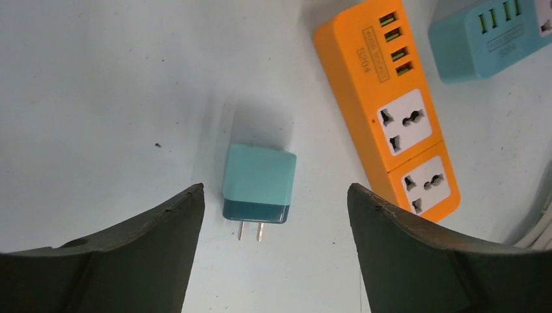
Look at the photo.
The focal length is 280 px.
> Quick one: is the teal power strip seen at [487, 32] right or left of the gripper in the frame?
right
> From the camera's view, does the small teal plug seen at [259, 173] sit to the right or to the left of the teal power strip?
left
